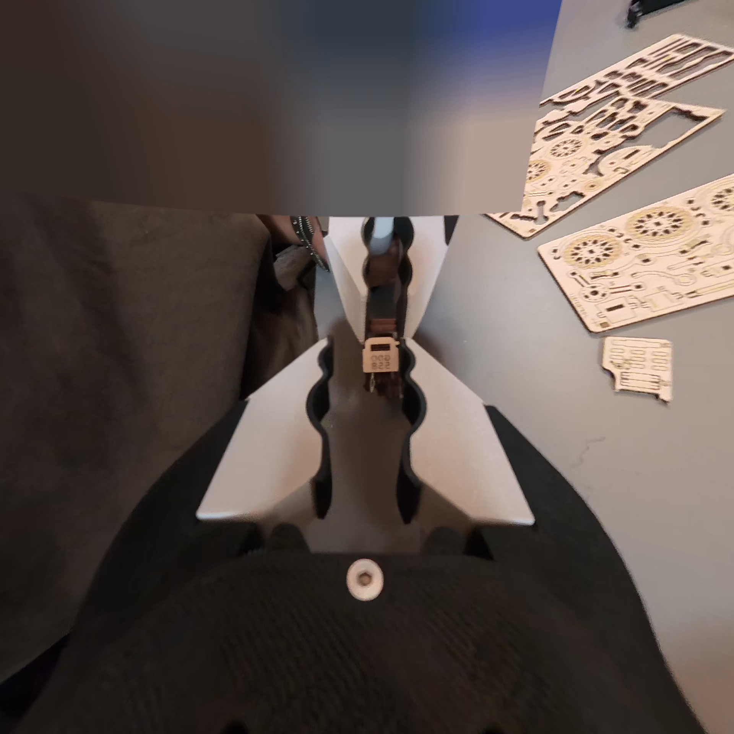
Query: Need depth of the surface at (434, 471) from the camera. Tell me briefly.
Result: It's 7.2 cm away.
Query: Estimate the distance that separates the surface at (655, 426) and the surface at (627, 499). Tell me briefly.
Result: Straight line: 4.0 cm.
Query: How far does the surface at (710, 364) sit from the surface at (111, 490)? Tell me briefly.
Result: That's roughly 30.5 cm.
Query: the surface at (243, 298) vs the surface at (710, 364), which is further away
Tell me briefly.
Result: Looks like the surface at (243, 298).
Query: What's the range from the camera to the surface at (188, 410)? Tell me briefly.
Result: Estimated at 18.0 cm.
Query: What's the spatial distance between the surface at (188, 410) and the surface at (243, 298)? Tell me briefly.
Result: Best guess: 8.9 cm.
Query: Let me know the depth of the surface at (627, 499). Tell me briefly.
Result: It's 14.3 cm away.
Query: So how far away from us is the surface at (655, 426) in this picture? Tell me briefly.
Result: It's about 15.3 cm away.
